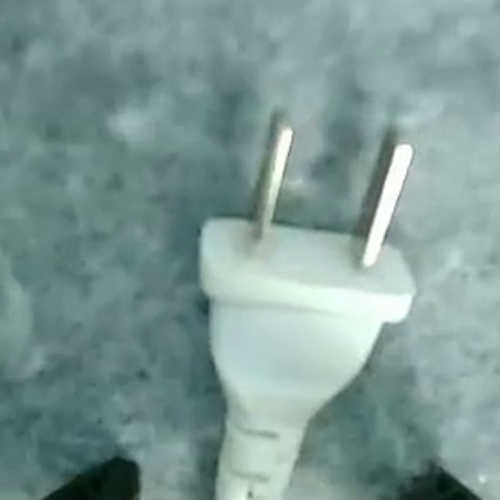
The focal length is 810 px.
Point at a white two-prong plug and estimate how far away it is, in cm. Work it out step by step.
Location: (301, 297)
Opposite edges: (210, 318), (406, 313)
Size in the image = √((406 − 210)² + (318 − 313)²) = 196 px
Real size ≈ 2.3 cm
Depth = focal length × real size / size in the image = 810 × 2.3 / 196 = 9.5 cm
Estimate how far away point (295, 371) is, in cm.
10.0
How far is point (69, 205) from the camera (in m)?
0.096
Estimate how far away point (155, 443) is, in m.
0.113
